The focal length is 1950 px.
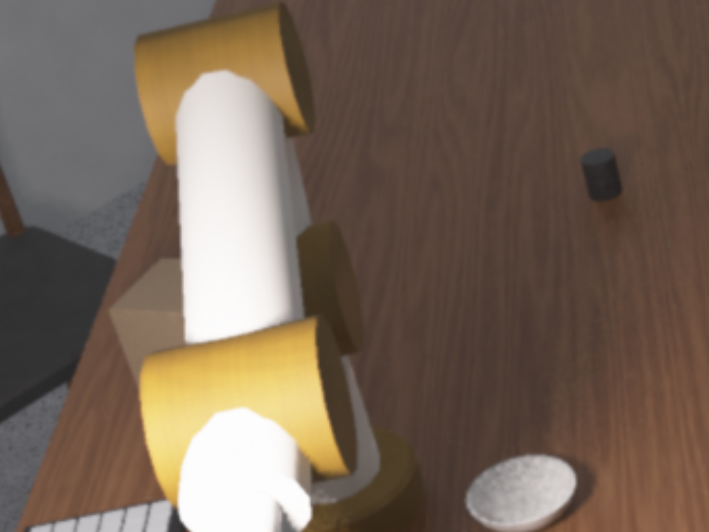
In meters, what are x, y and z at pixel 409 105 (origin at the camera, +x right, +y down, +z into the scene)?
(0.057, -0.167, 2.031)

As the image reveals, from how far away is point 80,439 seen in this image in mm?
1626

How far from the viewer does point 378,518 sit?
1375 millimetres

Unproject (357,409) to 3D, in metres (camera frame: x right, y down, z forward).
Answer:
(0.002, 0.101, 1.380)

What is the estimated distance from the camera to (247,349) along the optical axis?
1101 millimetres

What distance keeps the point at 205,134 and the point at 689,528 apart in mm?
417

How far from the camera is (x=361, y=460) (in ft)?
4.549

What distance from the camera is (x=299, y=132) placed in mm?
1329

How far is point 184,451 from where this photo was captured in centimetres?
109.2

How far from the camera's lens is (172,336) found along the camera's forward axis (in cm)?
158.2

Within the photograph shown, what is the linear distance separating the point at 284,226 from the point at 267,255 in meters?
0.039

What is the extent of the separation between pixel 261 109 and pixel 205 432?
27.9cm

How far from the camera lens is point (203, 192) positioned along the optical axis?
1.223m

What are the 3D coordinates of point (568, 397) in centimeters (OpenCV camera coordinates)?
(16.3, 10.0, 148.5)

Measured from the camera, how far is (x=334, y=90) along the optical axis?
211.6 cm
